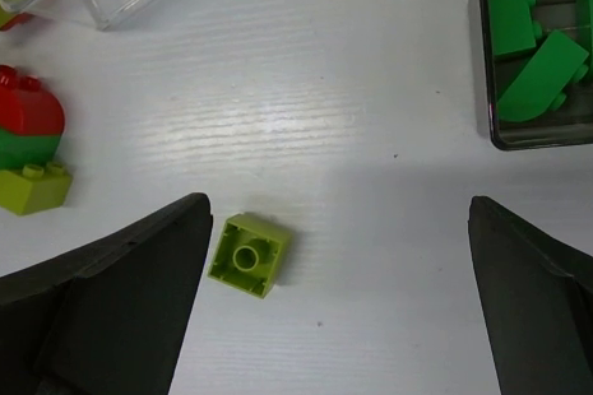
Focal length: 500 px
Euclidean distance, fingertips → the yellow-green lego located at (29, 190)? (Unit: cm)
19.1 cm.
